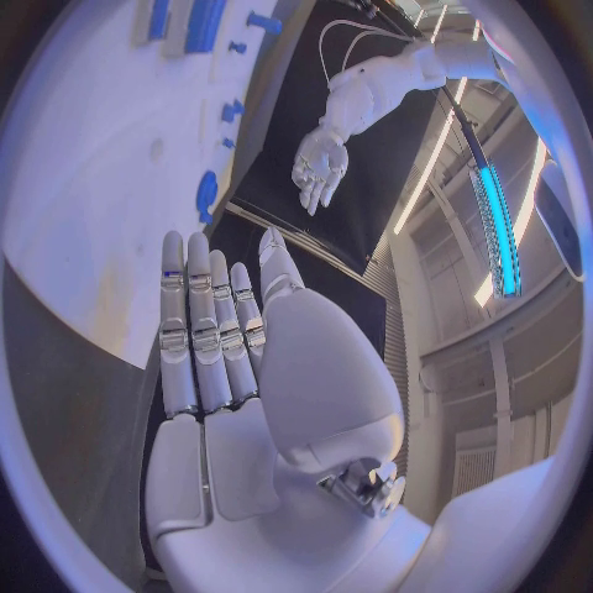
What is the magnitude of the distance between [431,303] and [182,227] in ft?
10.150

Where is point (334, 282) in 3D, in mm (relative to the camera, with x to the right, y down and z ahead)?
(304, -74, 1131)

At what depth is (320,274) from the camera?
109.5 cm

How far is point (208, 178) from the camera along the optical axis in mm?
222

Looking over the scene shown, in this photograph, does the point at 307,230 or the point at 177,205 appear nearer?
the point at 177,205

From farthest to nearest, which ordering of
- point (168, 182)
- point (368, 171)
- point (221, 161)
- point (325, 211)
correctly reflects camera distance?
point (325, 211)
point (368, 171)
point (221, 161)
point (168, 182)

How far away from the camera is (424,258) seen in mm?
2300

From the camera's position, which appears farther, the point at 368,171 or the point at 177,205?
the point at 368,171

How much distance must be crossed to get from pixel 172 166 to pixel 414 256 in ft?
10.286

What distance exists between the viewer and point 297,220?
39.60 inches

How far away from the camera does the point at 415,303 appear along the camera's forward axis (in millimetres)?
1883

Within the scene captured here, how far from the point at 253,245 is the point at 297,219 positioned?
302 millimetres

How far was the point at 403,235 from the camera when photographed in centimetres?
234.6

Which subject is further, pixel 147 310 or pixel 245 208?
pixel 245 208

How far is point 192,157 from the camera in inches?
6.58

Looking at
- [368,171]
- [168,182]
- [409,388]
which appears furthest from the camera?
[409,388]

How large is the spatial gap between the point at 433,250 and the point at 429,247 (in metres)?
0.086

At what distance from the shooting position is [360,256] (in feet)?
3.750

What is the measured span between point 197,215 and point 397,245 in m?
2.576

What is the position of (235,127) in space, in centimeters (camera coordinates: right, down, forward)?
(-11.1, -27.1, 25.8)

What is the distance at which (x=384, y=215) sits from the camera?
0.921 m

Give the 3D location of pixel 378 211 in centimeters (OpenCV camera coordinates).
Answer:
(55.3, -42.2, 90.6)

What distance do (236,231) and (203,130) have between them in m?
0.794
